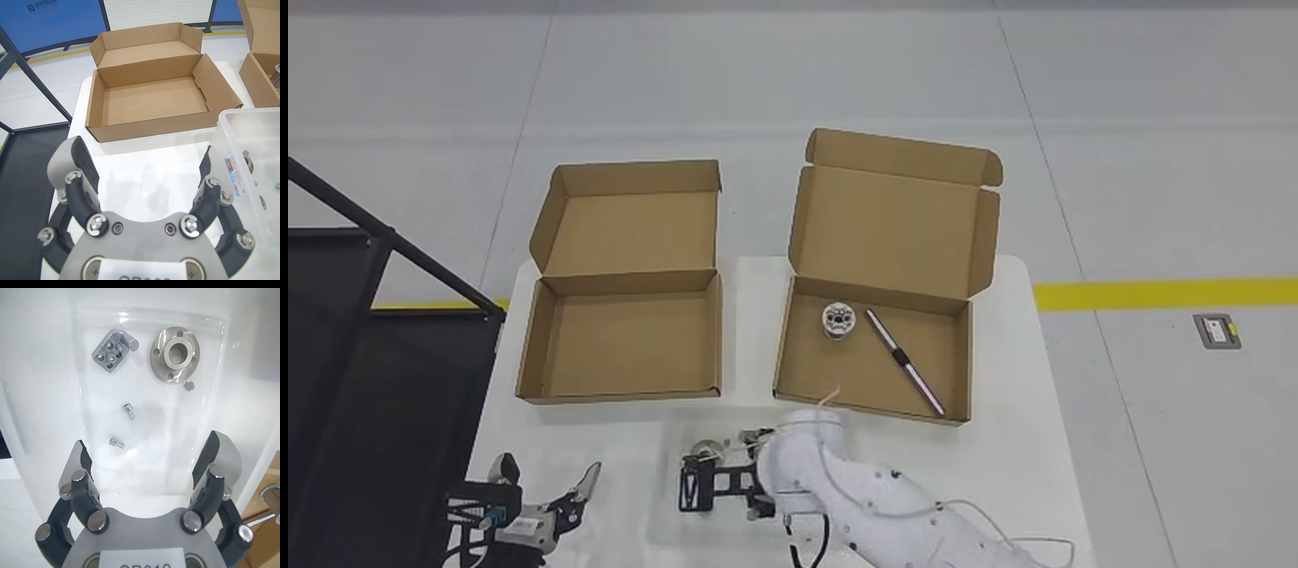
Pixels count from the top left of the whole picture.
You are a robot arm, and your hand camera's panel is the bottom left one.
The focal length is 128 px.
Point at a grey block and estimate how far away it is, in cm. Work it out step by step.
Location: (114, 350)
Edge pixels: (101, 366), (128, 334)
Size in the image = sqrt((128 - 101)^2 + (366 - 334)^2) = 42 px
True size: about 4.6 cm
Distance from the camera = focal length * true size / size in the image = 128 * 4.6 / 42 = 14.0 cm
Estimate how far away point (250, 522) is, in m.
0.26
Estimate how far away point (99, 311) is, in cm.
12.9
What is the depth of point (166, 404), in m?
0.17
